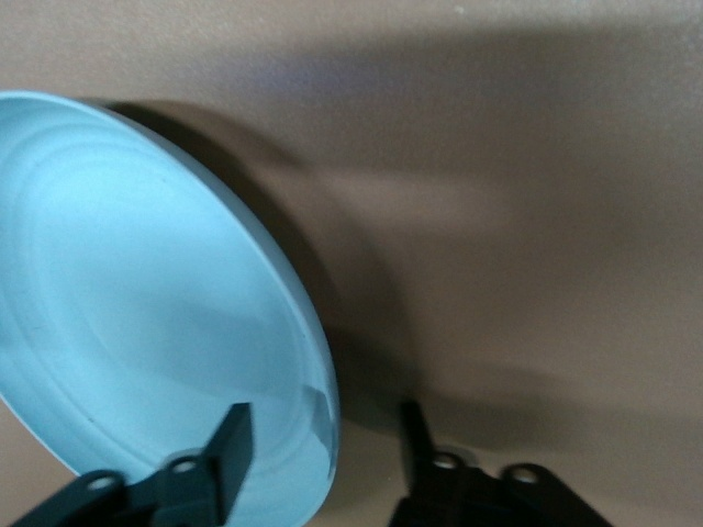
<question>Do you see a blue plate anywhere? (Y/N)</question>
<answer>Y.</answer>
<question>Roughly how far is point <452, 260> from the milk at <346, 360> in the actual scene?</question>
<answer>I can't find the milk in this picture.</answer>
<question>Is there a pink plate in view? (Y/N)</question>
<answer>N.</answer>
